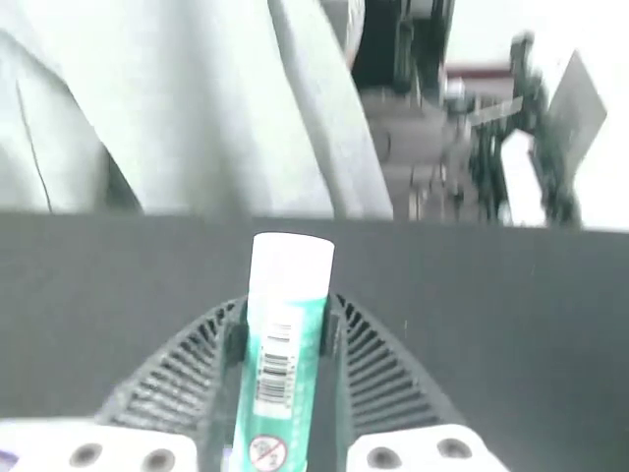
depth to the surface at (54, 424) = 0.399m
the surface at (323, 226) depth estimate = 0.472m
the surface at (55, 103) vs the surface at (32, 301) closest = the surface at (32, 301)
depth reading for the surface at (539, 424) = 0.329m
